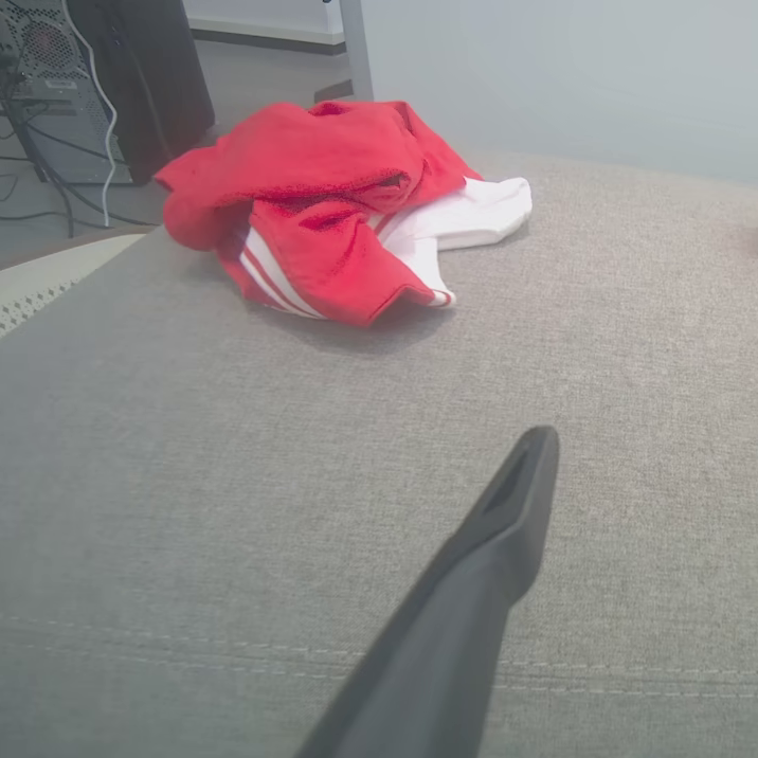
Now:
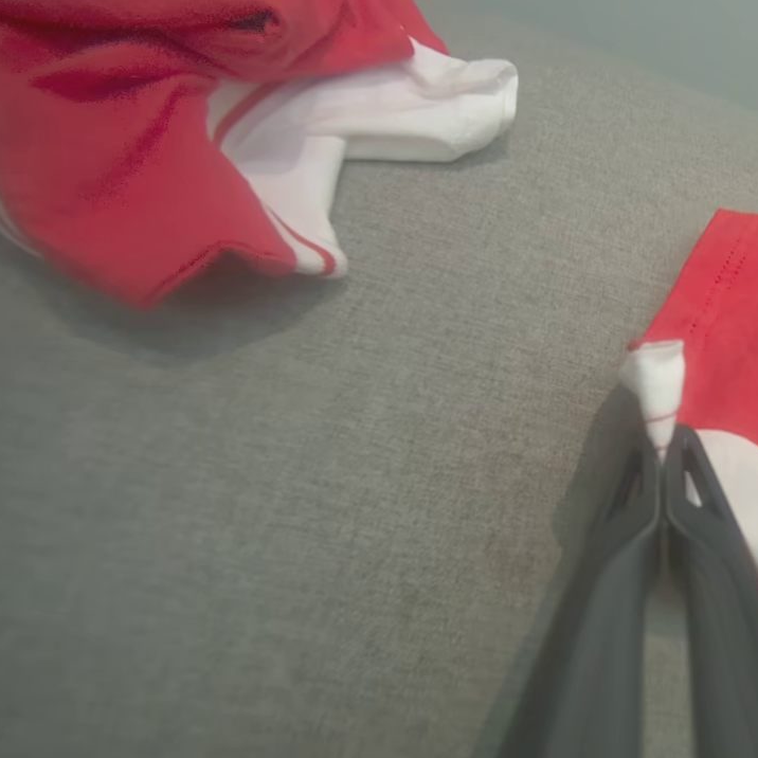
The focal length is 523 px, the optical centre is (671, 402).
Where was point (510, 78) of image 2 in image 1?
[525, 188]
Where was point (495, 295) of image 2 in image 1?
[538, 306]
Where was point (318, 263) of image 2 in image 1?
[443, 298]
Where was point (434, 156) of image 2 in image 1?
[488, 240]
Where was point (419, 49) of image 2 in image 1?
[469, 181]
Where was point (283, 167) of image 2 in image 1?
[408, 257]
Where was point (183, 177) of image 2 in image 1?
[374, 260]
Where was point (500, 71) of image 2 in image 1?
[518, 185]
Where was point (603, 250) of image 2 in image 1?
[598, 275]
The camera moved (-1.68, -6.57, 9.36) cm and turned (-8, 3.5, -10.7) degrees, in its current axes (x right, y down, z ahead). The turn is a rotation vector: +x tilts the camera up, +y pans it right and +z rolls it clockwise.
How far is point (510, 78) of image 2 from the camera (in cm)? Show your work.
In image 1: (525, 188)
Lens distortion: small
With the camera's turn undone = (525, 188) rotated by (8, -3.5, 10.7) degrees = (531, 63)
Disparity in x = 531 − 510 = 21 px
Pixels from centre = 531 − 671 = -140 px
Depth = (focal length × move right − pixels from centre × move ahead) ÷ disparity = (523 × (-1.68) − (-140) × 9.36) ÷ 21 = (-878.64 − (-1310.4)) ÷ 21 = 431.76 ÷ 21 = 20.6 cm
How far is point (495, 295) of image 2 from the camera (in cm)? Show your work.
In image 1: (538, 306)
Lens distortion: small
With the camera's turn undone = (538, 306) rotated by (8, -3.5, 10.7) degrees = (526, 198)
Disparity in y = 198 − 295 = -97 px
Pixels from centre = 198 − 402 = -204 px
Depth = (focal length × move down − pixels from centre × move ahead) ÷ disparity = (523 × (-6.57) − (-204) × 9.36) ÷ (-97) = (-3436.11 − (-1909.44)) ÷ (-97) = -1526.67 ÷ (-97) = 15.7 cm
